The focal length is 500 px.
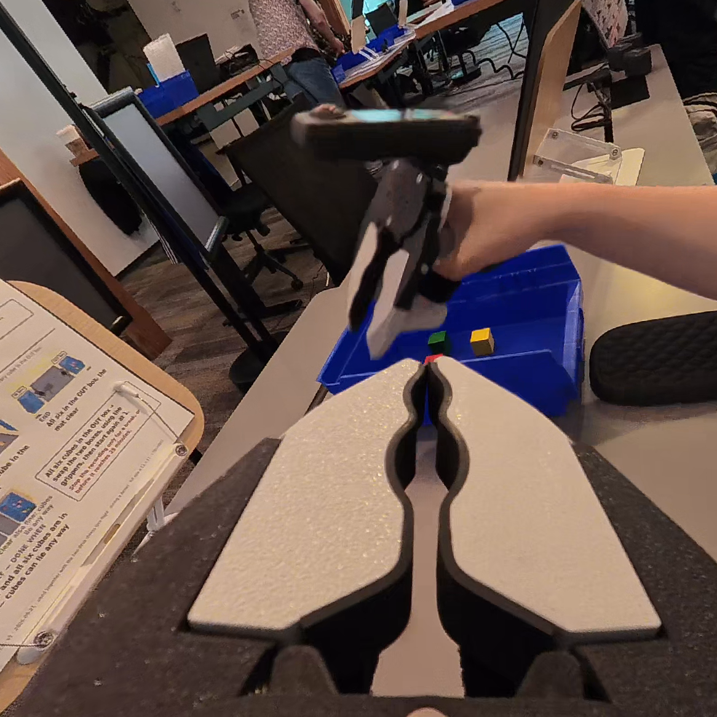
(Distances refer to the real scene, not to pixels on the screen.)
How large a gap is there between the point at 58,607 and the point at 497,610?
1.531 feet

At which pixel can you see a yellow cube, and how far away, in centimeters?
(482, 341), 64.1 centimeters

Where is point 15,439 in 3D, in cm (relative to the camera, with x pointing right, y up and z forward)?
(-28.5, -7.3, 47.4)

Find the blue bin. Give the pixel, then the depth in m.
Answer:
[551, 378], 0.479 m

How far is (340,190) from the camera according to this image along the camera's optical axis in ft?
5.152

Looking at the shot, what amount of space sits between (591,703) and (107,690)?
54 mm

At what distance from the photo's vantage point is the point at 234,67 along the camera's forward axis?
10.025 feet

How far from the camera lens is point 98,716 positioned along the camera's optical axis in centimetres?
5.7

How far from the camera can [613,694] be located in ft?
0.166

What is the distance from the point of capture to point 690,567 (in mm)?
63

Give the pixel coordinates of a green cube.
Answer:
[438,340]

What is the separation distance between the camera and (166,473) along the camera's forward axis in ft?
1.705

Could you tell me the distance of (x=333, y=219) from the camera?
4.901ft

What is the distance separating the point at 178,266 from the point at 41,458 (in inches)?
189.60

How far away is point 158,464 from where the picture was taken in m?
0.531

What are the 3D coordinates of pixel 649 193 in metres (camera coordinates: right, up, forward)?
(0.228, 0.126, 0.360)
